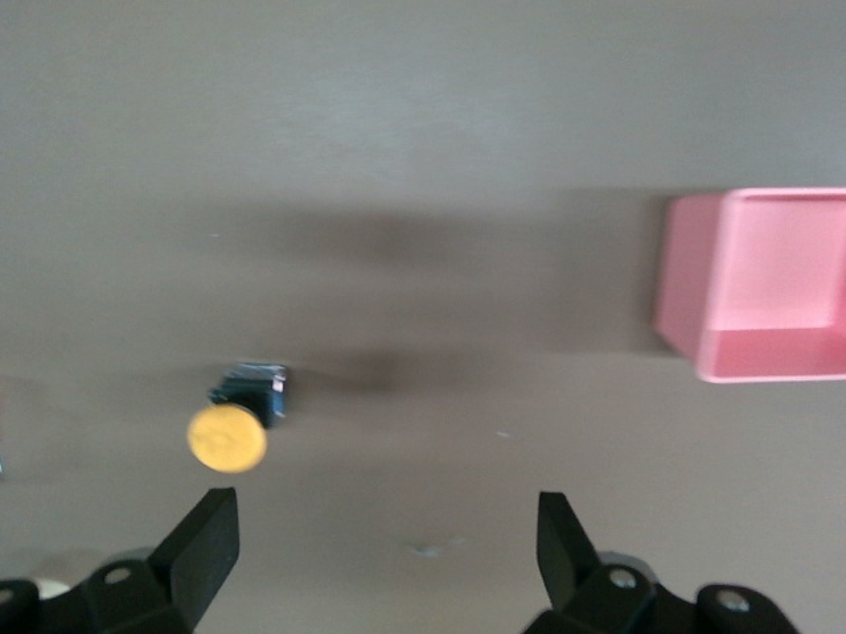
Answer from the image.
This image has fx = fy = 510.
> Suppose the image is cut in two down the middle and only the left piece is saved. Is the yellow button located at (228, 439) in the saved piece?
yes
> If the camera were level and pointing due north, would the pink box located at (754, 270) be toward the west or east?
east
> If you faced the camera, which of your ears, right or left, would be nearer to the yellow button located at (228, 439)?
right
